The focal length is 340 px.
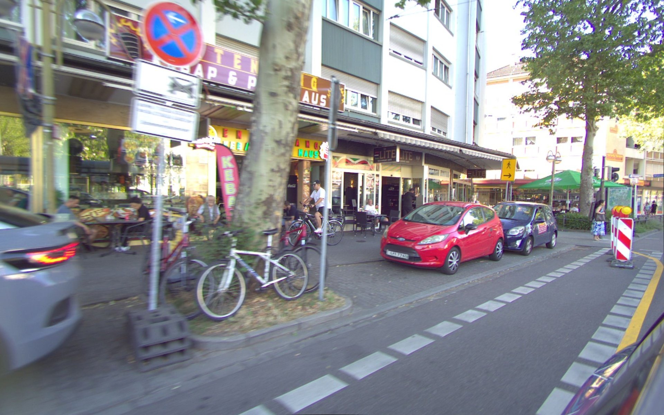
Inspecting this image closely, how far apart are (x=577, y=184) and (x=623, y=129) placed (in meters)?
13.4

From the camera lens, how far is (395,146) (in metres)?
12.9

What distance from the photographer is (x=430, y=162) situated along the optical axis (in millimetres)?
16772

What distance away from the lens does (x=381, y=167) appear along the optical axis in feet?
50.7

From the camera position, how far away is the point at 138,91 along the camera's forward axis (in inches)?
128

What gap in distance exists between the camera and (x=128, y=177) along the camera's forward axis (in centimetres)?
1352

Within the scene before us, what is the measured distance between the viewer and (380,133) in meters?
11.0

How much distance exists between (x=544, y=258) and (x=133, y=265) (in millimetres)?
9959

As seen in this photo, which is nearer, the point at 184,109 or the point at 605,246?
the point at 184,109

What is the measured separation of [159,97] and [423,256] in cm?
536

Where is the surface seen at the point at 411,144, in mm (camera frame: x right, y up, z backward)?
(3509, 2383, -14305)

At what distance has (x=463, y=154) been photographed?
17924mm

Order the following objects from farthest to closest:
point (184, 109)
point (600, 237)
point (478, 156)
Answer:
point (478, 156), point (600, 237), point (184, 109)

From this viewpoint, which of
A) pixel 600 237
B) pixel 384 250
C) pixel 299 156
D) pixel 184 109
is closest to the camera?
pixel 184 109

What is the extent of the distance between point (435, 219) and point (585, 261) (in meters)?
3.90

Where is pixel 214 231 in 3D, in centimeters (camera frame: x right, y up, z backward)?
(-138, -33, -421)

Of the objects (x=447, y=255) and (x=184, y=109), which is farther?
(x=447, y=255)

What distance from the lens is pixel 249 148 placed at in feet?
14.4

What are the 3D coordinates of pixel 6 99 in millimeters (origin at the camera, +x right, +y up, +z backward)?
(-6461, 2018, -6898)

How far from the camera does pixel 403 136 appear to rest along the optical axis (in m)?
11.8

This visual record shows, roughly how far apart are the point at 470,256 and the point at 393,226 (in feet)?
5.89

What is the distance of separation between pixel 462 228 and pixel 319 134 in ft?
21.0

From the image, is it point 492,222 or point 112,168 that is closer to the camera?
point 492,222
